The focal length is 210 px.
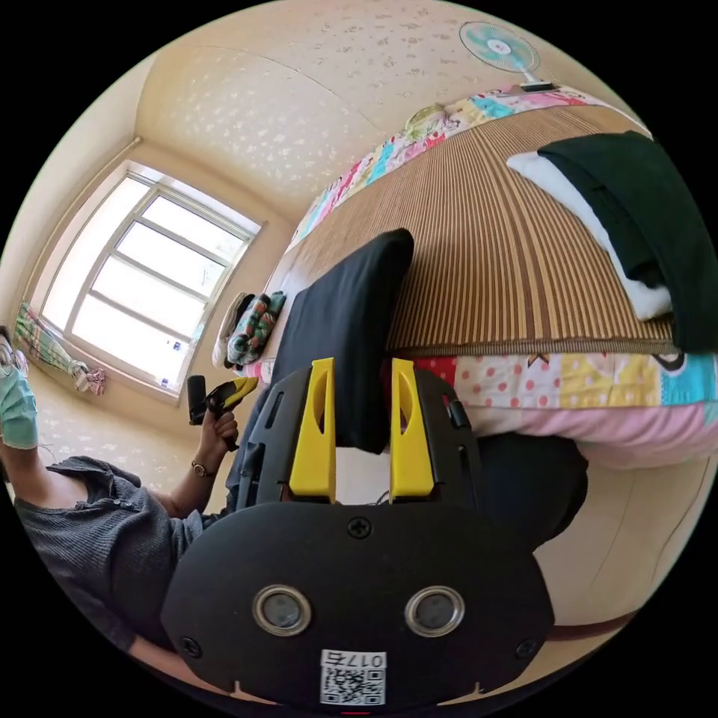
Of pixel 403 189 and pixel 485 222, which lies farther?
pixel 403 189

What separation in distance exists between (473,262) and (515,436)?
0.22 m

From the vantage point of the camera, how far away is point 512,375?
166 mm

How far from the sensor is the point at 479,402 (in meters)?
0.19

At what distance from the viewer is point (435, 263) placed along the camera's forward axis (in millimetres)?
287

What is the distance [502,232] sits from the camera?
0.701 feet

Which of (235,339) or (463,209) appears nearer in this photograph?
(463,209)

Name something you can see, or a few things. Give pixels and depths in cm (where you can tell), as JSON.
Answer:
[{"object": "pants", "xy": [336, 314]}, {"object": "black garment", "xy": [636, 202]}, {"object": "window", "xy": [142, 284]}, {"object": "mat", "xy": [486, 247], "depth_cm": 22.8}, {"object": "folded patterned cloth", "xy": [250, 329], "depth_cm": 72.4}]

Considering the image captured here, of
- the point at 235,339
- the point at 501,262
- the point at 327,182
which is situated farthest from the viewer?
the point at 327,182

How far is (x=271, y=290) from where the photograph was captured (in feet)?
3.79

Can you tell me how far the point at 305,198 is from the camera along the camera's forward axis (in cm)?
157.9

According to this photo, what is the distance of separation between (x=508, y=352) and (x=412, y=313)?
146mm

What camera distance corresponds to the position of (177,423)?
132.6 cm

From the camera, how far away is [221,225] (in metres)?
1.61

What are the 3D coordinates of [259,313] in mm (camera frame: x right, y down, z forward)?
(-385, -207, 750)

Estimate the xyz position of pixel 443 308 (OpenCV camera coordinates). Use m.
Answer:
(0.110, -0.074, 0.252)

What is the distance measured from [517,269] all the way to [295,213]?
232.3 cm

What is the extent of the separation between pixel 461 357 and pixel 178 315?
7.146 ft
